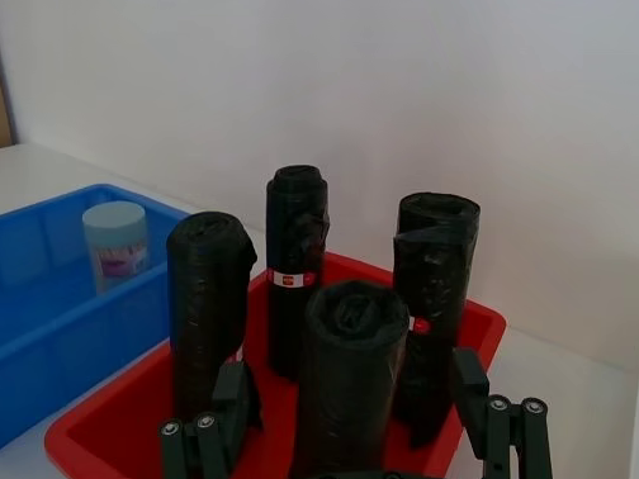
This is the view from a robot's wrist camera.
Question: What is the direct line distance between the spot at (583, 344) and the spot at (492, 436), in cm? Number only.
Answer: 34.8

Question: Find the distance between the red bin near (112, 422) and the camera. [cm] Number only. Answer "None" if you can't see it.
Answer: 27.6

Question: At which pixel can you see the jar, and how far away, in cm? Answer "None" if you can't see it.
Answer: (114, 247), 41.7 centimeters

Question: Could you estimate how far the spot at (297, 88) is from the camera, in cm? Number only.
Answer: 48.7

